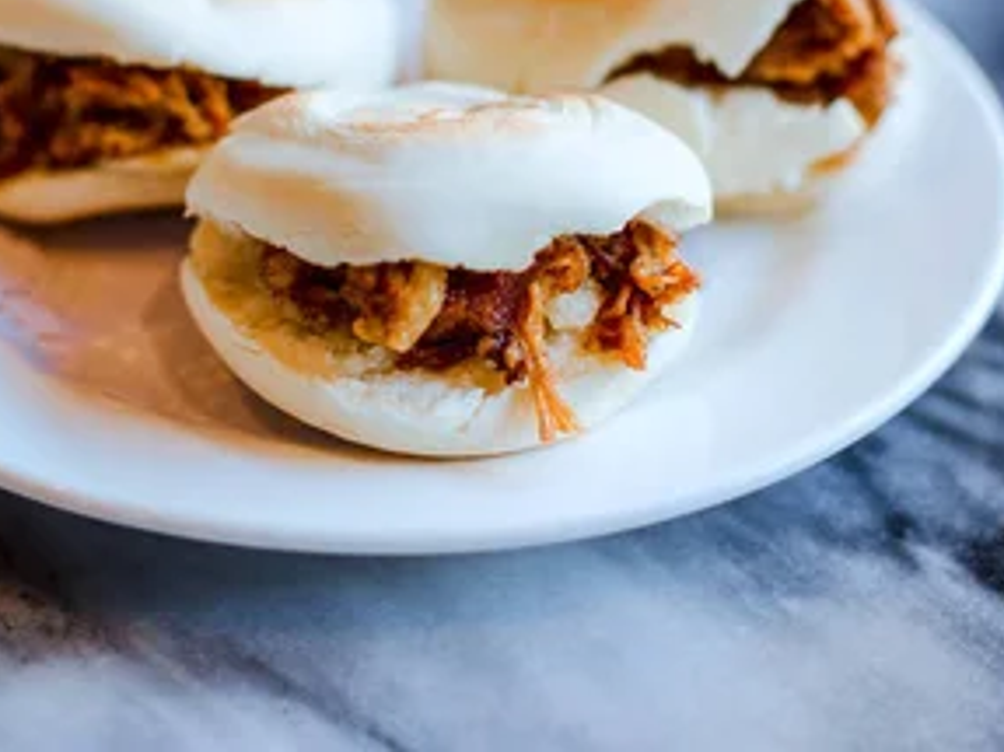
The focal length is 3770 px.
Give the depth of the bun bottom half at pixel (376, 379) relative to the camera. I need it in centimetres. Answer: 54.8
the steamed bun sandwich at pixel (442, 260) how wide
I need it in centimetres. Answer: 7.3
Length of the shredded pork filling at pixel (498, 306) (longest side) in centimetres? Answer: 6.3
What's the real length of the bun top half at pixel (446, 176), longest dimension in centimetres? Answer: 7.4
